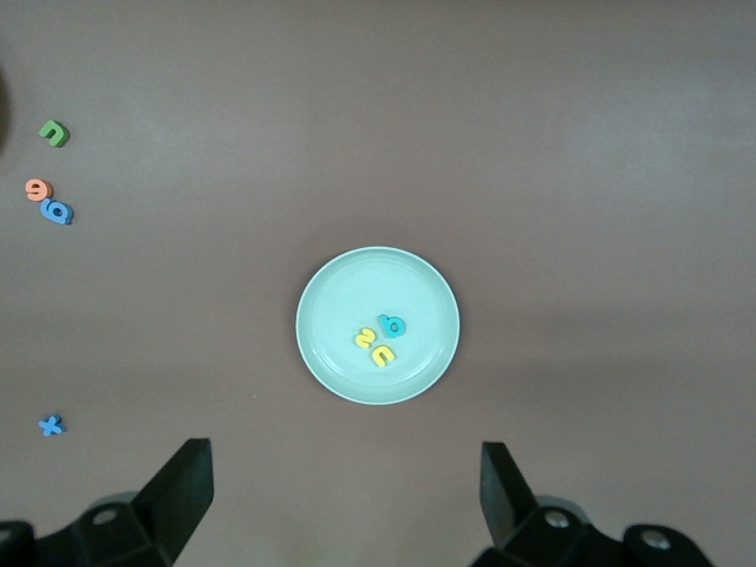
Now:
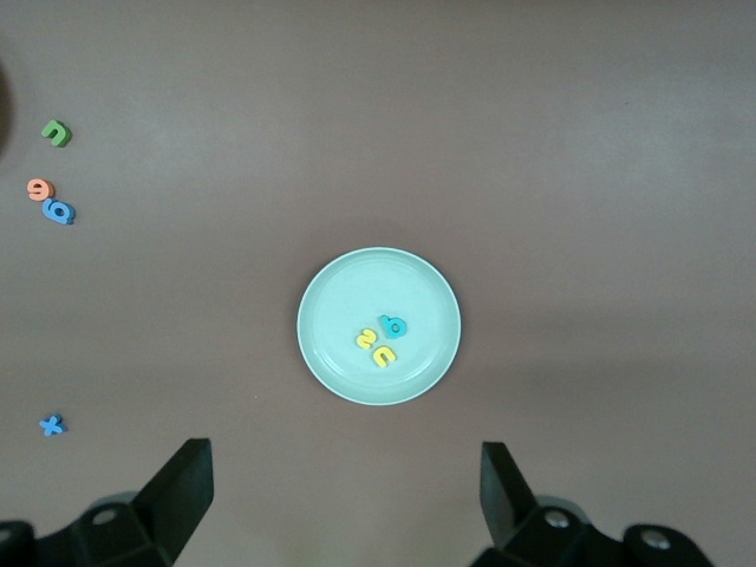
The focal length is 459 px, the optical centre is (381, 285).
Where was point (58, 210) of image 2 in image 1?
[56, 211]
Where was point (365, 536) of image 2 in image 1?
[365, 536]
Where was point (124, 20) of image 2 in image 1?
[122, 20]
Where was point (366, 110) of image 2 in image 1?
[364, 109]
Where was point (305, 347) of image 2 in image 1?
[304, 347]
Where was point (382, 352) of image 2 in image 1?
[381, 351]
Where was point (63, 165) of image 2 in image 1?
[61, 165]
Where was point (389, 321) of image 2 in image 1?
[388, 321]
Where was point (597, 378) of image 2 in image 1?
[596, 377]
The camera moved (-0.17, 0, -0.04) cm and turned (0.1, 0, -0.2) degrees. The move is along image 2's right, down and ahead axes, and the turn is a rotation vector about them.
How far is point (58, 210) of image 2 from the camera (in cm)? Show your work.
Match in image 1: (56, 211)
Lens distortion: small
With the camera's turn undone = (56, 211) rotated by (-0.1, 0, 0.2) degrees = (56, 211)
Parallax in x = 56 - 58 = -2 px, too small to triangulate
Depth ≈ 55.4 cm
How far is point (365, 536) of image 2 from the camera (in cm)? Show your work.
Match in image 1: (365, 536)
Lens distortion: small
With the camera's turn undone = (365, 536) rotated by (-0.1, 0, 0.2) degrees = (364, 537)
Parallax in x = 364 - 365 = -1 px, too small to triangulate
Depth ≈ 63.1 cm
